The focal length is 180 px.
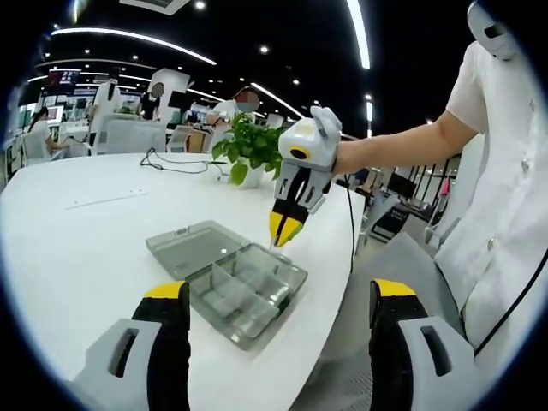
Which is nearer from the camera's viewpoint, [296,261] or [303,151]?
[303,151]

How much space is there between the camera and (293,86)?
164.87 inches

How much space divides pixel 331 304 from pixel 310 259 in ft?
0.45

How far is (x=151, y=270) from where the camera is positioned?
22.5 centimetres

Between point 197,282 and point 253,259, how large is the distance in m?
0.12

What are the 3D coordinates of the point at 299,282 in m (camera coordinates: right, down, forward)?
(0.034, 0.124, 0.270)

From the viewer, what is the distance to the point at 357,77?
2845 mm

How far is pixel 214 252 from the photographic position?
0.29m

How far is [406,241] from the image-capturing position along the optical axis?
0.962ft

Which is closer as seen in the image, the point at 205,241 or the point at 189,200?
the point at 205,241

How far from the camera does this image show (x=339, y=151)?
0.27 metres

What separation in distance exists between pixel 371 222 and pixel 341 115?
15.609 ft

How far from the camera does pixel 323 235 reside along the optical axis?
55.3 cm

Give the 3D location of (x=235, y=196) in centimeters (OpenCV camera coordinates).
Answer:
(-15.5, -3.0, 63.9)

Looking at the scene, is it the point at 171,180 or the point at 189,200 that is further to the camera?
the point at 171,180

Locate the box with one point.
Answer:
(248, 287)

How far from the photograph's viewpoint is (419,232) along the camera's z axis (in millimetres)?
2232

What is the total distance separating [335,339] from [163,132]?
4.522 ft
